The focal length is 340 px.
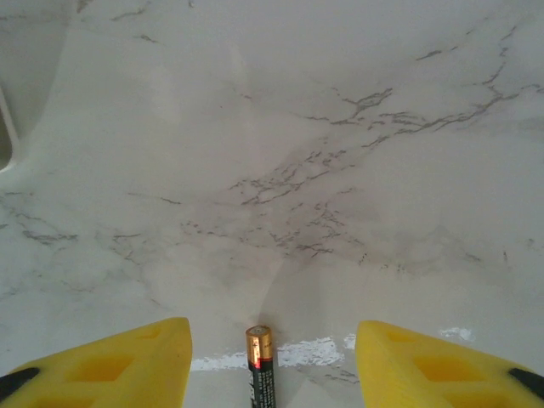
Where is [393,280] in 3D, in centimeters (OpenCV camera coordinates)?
(4.7, 2.8, 12.8)

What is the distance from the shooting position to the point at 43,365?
0.065 meters

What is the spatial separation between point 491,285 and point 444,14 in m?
0.101

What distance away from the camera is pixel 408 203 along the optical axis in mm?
126

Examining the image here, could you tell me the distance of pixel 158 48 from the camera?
141 mm

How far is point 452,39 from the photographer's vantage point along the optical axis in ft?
0.395

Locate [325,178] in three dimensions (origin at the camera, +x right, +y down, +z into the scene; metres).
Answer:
(0.021, -0.011, 0.131)

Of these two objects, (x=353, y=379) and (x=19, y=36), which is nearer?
(x=353, y=379)

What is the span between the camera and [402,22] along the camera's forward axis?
0.123 metres

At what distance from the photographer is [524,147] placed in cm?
11.8

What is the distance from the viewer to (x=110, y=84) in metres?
0.146

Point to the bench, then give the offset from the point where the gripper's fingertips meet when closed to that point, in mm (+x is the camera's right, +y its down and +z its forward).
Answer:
(280,153), offset (3, -57, 41)

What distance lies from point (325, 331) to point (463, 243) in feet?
0.206

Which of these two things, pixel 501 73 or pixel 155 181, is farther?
pixel 155 181

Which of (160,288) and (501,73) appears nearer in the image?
(501,73)

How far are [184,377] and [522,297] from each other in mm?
119

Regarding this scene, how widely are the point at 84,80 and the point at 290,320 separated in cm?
13.9

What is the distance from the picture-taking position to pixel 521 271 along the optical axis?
4.72 inches
